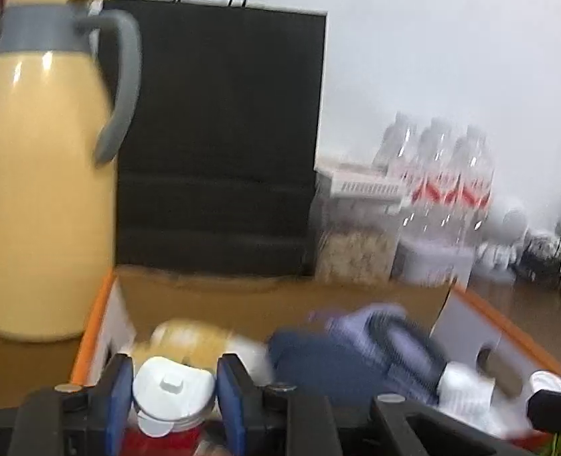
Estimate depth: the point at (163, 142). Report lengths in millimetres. 537
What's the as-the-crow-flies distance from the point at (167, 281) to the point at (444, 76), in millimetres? 537
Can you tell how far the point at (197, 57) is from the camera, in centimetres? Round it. 52
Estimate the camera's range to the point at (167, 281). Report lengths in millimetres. 411
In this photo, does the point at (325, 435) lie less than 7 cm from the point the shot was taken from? no
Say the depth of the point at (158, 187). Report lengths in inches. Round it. 21
